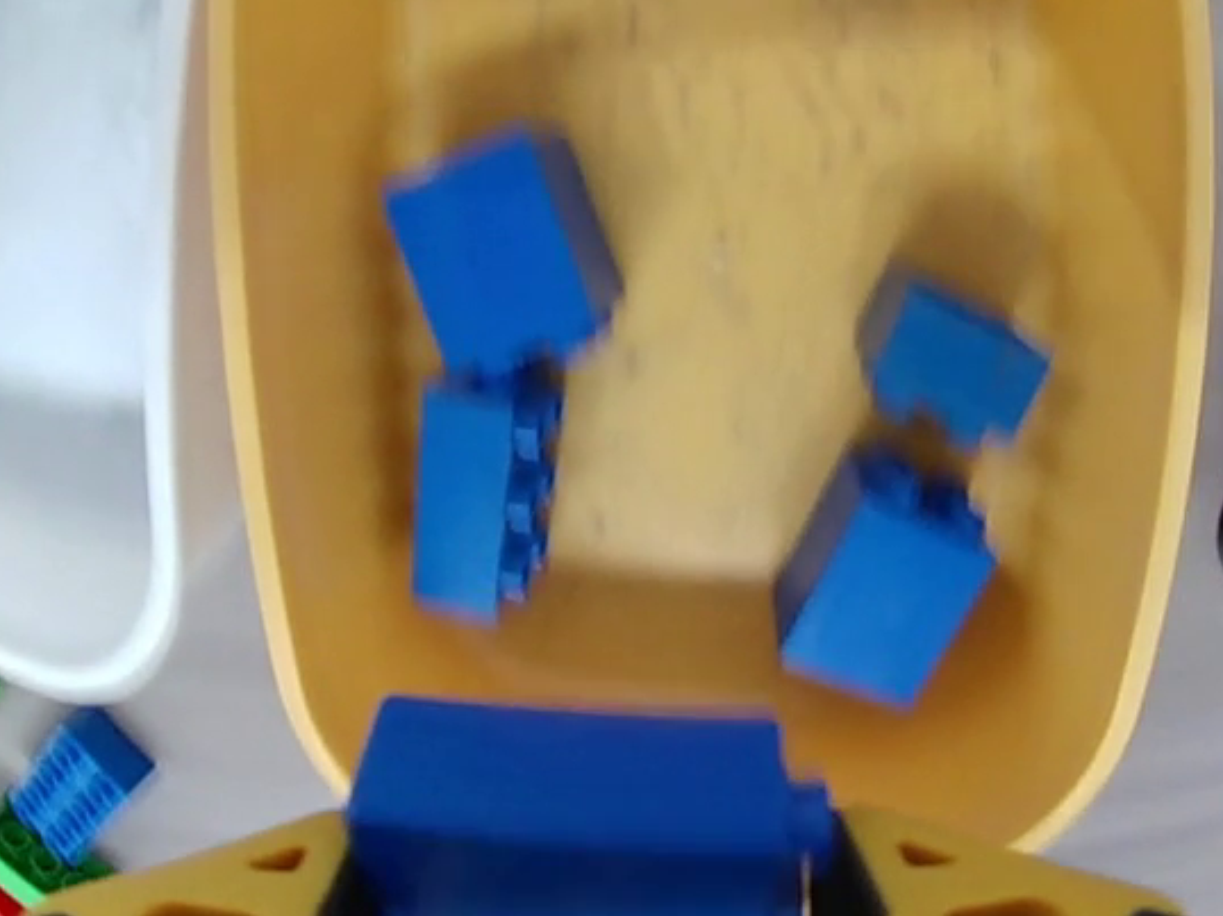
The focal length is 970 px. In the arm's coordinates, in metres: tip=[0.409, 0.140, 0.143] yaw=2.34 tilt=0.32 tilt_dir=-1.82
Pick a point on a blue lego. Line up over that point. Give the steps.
Blue lego: at (580, 867)
Where the gripper would land: (636, 859)
Error right in the picture ≈ -0.004 m
Error up in the picture ≈ 0.009 m
Picture right, in the arm's axes = (cos(yaw), sin(yaw)) = (cos(2.34), sin(2.34)) = (-0.696, 0.718)
Picture up, in the arm's axes = (-sin(yaw), cos(yaw)) = (-0.718, -0.696)
Move = error right × picture right + error up × picture up = -0.004 × (-0.696, 0.718) + 0.009 × (-0.718, -0.696) = (-0.004, -0.009) m
Target = tip + move = (0.409, 0.140) + (-0.004, -0.009) = (0.405, 0.131) m
Length of the move = √((-0.004)² + (-0.009)²) = 0.010 m
Lined up before the move (within 0.02 m)? 0.010 < 0.02, so yes
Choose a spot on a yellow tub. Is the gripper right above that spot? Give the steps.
Yellow tub: at (1167, 142)
Where the gripper would land: (636, 859)
Error right in the picture ≈ 0.076 m
Error up in the picture ≈ 0.077 m
Picture right, in the arm's axes = (cos(yaw), sin(yaw)) = (cos(2.34), sin(2.34)) = (-0.696, 0.718)
Picture up, in the arm's axes = (-sin(yaw), cos(yaw)) = (-0.718, -0.696)
Move = error right × picture right + error up × picture up = 0.076 × (-0.696, 0.718) + 0.077 × (-0.718, -0.696) = (-0.108, 0.001) m
Target = tip + move = (0.409, 0.140) + (-0.108, 0.001) = (0.301, 0.141) m
Length of the move = √((-0.108)² + 0.001²) = 0.108 m
Lined up (within 0.02 m)? 0.108 ≥ 0.02, so no
